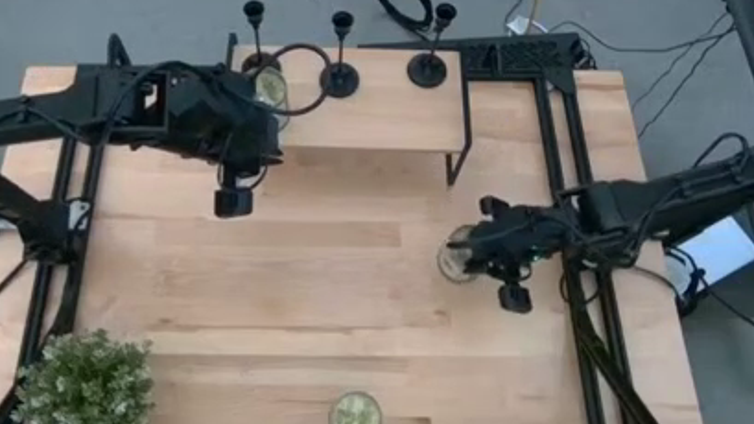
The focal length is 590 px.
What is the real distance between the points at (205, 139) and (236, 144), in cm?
3.7
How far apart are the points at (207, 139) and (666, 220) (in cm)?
66.9
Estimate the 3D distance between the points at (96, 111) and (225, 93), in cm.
13.2
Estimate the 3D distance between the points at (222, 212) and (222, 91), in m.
0.174
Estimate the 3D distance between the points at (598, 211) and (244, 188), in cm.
45.6
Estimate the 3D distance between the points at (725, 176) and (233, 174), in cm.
61.3
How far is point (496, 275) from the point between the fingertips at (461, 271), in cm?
8.0
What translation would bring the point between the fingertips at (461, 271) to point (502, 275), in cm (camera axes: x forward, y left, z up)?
-7.4, -4.1, 0.9
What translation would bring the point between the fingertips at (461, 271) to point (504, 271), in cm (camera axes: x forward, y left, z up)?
-8.2, -4.1, 1.6
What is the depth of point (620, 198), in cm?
75.6
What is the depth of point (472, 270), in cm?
91.1
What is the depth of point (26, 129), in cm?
61.8
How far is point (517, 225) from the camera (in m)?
0.766
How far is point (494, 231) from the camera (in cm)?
83.4
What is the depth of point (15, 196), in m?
0.822
